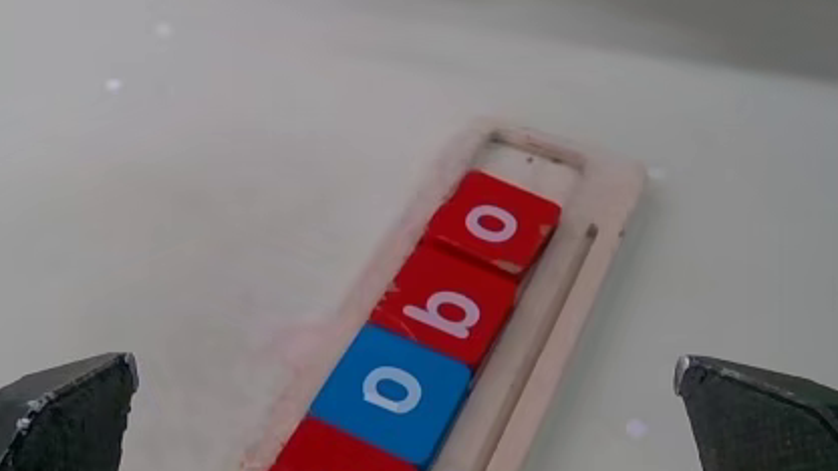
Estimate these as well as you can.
object width the block located at x=391, y=391 (centimeters): 3
distance camera to the block located at x=391, y=391 (centimeters): 20
